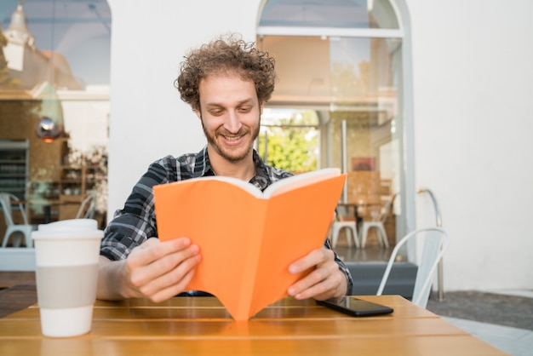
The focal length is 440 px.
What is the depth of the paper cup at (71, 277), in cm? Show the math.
Edges: (66, 220), (76, 335)
Real size across the line of sight ≈ 17.8 cm
Apparent size = √((76 - 66)² + (335 - 220)²) = 115 px
Distance = focal length · real size / apparent size = 440 · 17.8 / 115 = 68.1 cm
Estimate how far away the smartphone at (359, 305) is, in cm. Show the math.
Edges: (316, 301), (393, 310)
Real size across the line of sight ≈ 16.0 cm
Apparent size = √((393 - 316)² + (310 - 301)²) = 78 px
Distance = focal length · real size / apparent size = 440 · 16.0 / 78 = 90.3 cm
